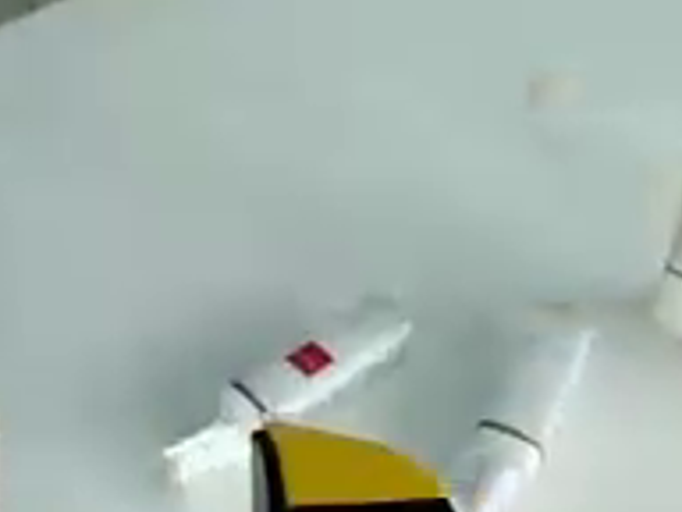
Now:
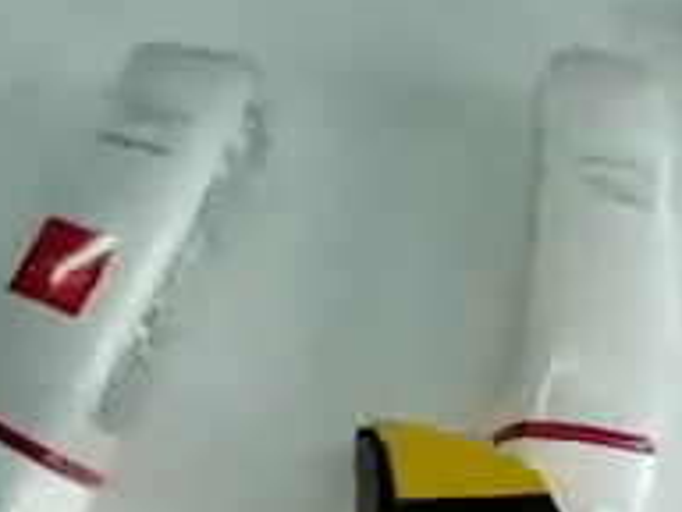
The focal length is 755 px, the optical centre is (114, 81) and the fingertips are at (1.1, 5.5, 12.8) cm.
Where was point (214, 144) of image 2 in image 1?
[380, 344]
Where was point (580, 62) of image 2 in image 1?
[543, 306]
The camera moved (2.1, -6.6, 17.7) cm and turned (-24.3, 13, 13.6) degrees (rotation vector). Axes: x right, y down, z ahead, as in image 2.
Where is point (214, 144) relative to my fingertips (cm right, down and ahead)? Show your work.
Match in image 1: (380, 344)
Lens distortion: too large to triangulate
Depth: about 14.1 cm
Right of the camera = (x - centre x) * depth / focal length = (214 - 114) * 14.1 / 755 = 1.9 cm
Down from the camera = (y - centre y) * depth / focal length = (144 - 81) * 14.1 / 755 = 1.2 cm
From the fingertips = (right, down, depth) - fingertips = (1.9, 1.2, 14.1) - (1.1, 5.5, 12.8) = (0.8, -4.3, 1.3) cm
Would the fingertips close on that exact spot? no
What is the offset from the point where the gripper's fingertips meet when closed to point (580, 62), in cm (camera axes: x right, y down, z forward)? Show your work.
Match in image 1: (543, 306)
Lens distortion: too large to triangulate
Depth: about 13.4 cm
Right of the camera: about 9.6 cm
Down from the camera: about -0.4 cm
From the fingertips = (right, down, depth) - fingertips = (9.6, -0.4, 13.4) - (1.1, 5.5, 12.8) = (8.5, -5.9, 0.6) cm
Would the fingertips close on that exact spot? no
